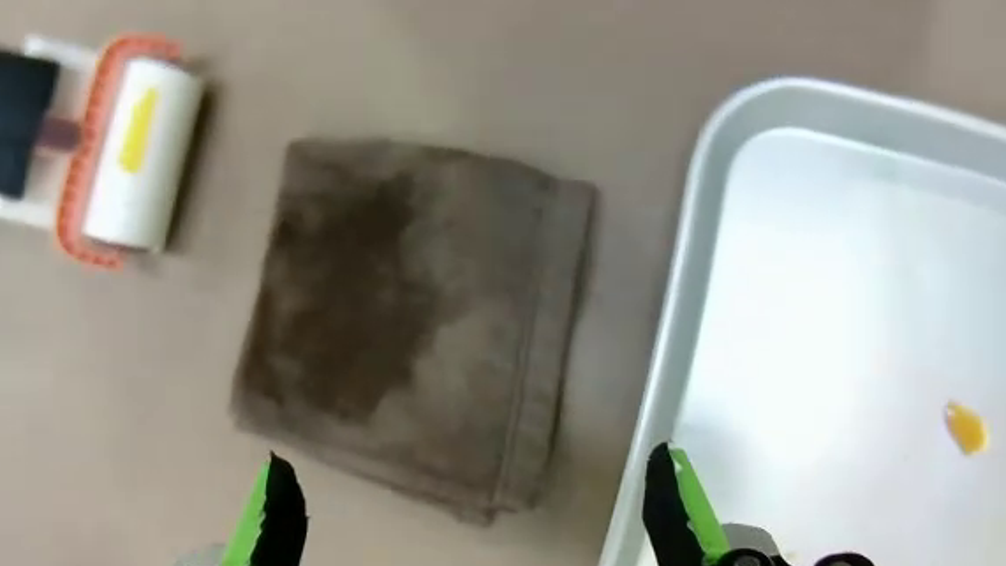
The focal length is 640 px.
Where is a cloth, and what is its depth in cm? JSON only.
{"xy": [404, 318], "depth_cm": 32.2}
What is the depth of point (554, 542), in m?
0.286
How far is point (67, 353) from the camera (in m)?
0.499
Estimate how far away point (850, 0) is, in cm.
22.9
